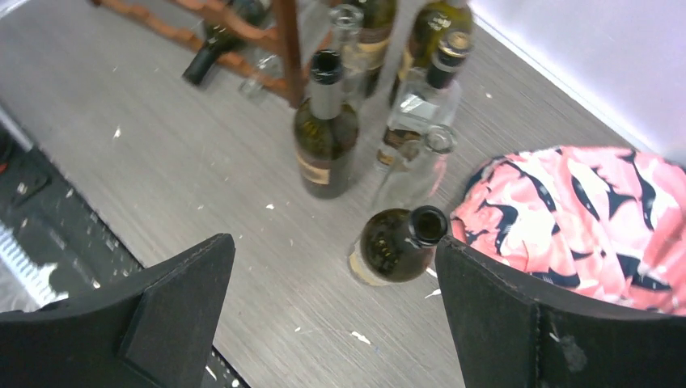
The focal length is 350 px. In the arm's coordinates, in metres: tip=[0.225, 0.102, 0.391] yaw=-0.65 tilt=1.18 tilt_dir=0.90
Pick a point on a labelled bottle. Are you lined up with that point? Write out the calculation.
Labelled bottle: pixel (391, 254)
Going straight down, the gripper lands at: (318, 288)
Error right in the image ≈ 0.062 m
Error up in the image ≈ 0.019 m
Image right, in the arm's axes = (cos(yaw), sin(yaw)) = (cos(-0.65), sin(-0.65)) = (0.796, -0.605)
Image up, in the arm's axes = (-sin(yaw), cos(yaw)) = (0.605, 0.796)
Move = error right × image right + error up × image up = 0.062 × (0.796, -0.605) + 0.019 × (0.605, 0.796) = (0.061, -0.022) m
Goal = tip + move = (0.225, 0.102) + (0.061, -0.022) = (0.286, 0.080) m
Distance to move = √(0.061² + (-0.022)²) = 0.065 m
Lined up (within 0.02 m)? 0.065 ≥ 0.02, so no
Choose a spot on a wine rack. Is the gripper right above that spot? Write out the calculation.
Wine rack: pixel (277, 40)
Going straight down, the gripper lands at: (318, 288)
Error right in the image ≈ -0.059 m
Error up in the image ≈ 0.291 m
Image right, in the arm's axes = (cos(yaw), sin(yaw)) = (cos(-0.65), sin(-0.65)) = (0.796, -0.605)
Image up, in the arm's axes = (-sin(yaw), cos(yaw)) = (0.605, 0.796)
Move = error right × image right + error up × image up = -0.059 × (0.796, -0.605) + 0.291 × (0.605, 0.796) = (0.129, 0.267) m
Goal = tip + move = (0.225, 0.102) + (0.129, 0.267) = (0.354, 0.369) m
Distance to move = √(0.129² + 0.267²) = 0.297 m
Lined up (within 0.02 m)? 0.297 ≥ 0.02, so no
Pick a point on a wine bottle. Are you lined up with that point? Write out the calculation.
Wine bottle: pixel (324, 123)
Going straight down, the gripper lands at: (318, 288)
Error right in the image ≈ 0.000 m
Error up in the image ≈ 0.146 m
Image right, in the arm's axes = (cos(yaw), sin(yaw)) = (cos(-0.65), sin(-0.65)) = (0.796, -0.605)
Image up, in the arm's axes = (-sin(yaw), cos(yaw)) = (0.605, 0.796)
Move = error right × image right + error up × image up = 0.000 × (0.796, -0.605) + 0.146 × (0.605, 0.796) = (0.088, 0.116) m
Goal = tip + move = (0.225, 0.102) + (0.088, 0.116) = (0.313, 0.218) m
Distance to move = √(0.088² + 0.116²) = 0.146 m
Lined up (within 0.02 m)? 0.146 ≥ 0.02, so no
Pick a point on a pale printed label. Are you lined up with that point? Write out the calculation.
Pale printed label: pixel (315, 174)
Going straight down, the gripper lands at: (318, 288)
Error right in the image ≈ -0.008 m
Error up in the image ≈ 0.128 m
Image right, in the arm's axes = (cos(yaw), sin(yaw)) = (cos(-0.65), sin(-0.65)) = (0.796, -0.605)
Image up, in the arm's axes = (-sin(yaw), cos(yaw)) = (0.605, 0.796)
Move = error right × image right + error up × image up = -0.008 × (0.796, -0.605) + 0.128 × (0.605, 0.796) = (0.071, 0.107) m
Goal = tip + move = (0.225, 0.102) + (0.071, 0.107) = (0.296, 0.209) m
Distance to move = √(0.071² + 0.107²) = 0.128 m
Lined up (within 0.02 m)? 0.128 ≥ 0.02, so no
